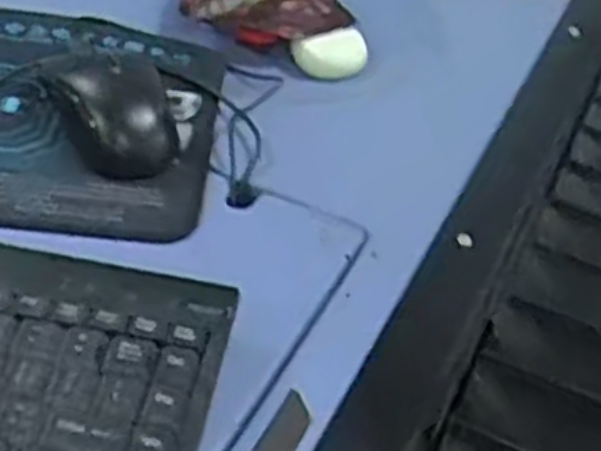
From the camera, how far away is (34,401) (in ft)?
1.201

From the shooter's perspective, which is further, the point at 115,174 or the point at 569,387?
the point at 115,174

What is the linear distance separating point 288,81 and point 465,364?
269 millimetres

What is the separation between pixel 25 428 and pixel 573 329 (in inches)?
10.21

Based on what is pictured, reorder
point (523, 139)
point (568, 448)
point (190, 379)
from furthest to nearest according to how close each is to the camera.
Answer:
point (523, 139) > point (568, 448) > point (190, 379)

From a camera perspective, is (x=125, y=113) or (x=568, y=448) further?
(x=125, y=113)

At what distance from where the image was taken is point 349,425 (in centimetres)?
40.4

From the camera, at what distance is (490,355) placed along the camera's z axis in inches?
17.76

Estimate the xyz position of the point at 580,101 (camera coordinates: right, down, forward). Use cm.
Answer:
(18.5, -8.2, 63.1)

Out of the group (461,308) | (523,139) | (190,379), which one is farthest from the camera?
(523,139)

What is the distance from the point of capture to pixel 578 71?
2.156ft

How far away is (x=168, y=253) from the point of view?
47.0cm

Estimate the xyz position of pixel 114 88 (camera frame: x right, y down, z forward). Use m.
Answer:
(-0.100, -0.074, 0.514)

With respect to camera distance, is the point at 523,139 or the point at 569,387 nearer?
the point at 569,387

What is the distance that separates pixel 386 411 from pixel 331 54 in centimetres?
30.6

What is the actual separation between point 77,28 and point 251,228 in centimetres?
21.2

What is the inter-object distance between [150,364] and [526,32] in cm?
41.8

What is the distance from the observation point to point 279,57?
0.655m

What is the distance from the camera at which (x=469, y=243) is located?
501 mm

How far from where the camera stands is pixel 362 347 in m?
0.430

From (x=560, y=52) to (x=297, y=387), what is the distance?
1.211ft

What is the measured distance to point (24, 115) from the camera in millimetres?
531

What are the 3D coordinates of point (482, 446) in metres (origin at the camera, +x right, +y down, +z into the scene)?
(0.078, 0.094, 0.415)
